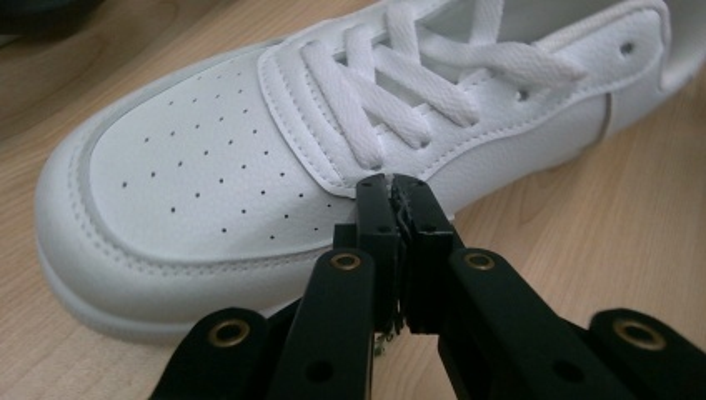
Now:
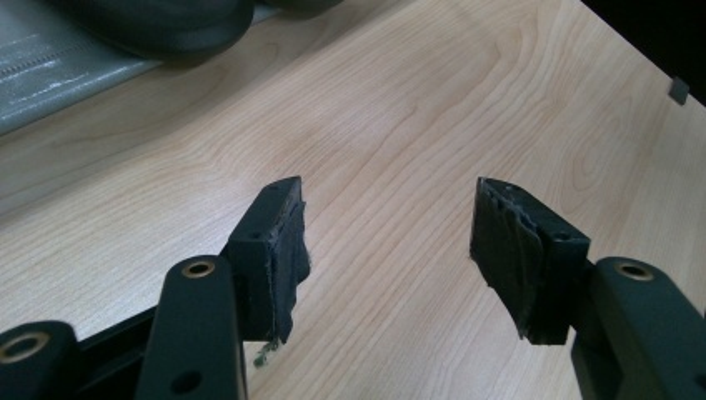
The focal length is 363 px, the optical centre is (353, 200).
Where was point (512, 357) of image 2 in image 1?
hidden
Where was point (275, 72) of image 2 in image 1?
[174, 37]
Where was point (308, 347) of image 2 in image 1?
hidden
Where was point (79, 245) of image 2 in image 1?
out of view
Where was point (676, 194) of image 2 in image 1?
[678, 133]
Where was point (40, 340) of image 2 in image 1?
on the gripper
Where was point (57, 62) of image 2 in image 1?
out of view
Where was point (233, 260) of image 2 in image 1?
on the gripper
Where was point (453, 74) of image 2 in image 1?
hidden
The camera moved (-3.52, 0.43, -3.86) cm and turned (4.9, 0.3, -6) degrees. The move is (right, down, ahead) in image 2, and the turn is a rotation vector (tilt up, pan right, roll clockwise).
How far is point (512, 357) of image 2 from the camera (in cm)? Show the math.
Match in image 1: hidden, so can't triangulate
Depth by eye ~ 19.8 cm
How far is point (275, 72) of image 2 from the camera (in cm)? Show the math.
Match in image 1: (174, 37)
Lens distortion: small
With the camera's turn undone = (174, 37) rotated by (-4.9, -0.3, 6) degrees = (194, 56)
Parallax in x = 194 - 275 = -81 px
Pixels from centre = 194 - 353 = -159 px
Depth = (focal length * move right - pixels from centre * move ahead) / parallax = (363 * (-3.52) - (-159) * (-3.86)) / (-81) = (-1277.76 - 613.74) / (-81) = -1891.5 / (-81) = 23.4 cm
